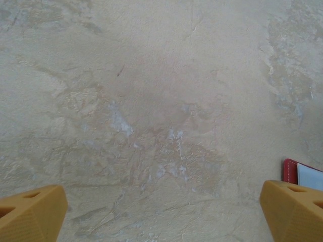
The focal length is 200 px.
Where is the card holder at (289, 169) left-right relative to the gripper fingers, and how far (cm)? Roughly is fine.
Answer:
Roughly 14 cm right.
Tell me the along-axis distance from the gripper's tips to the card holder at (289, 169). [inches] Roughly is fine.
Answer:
Roughly 4 in.
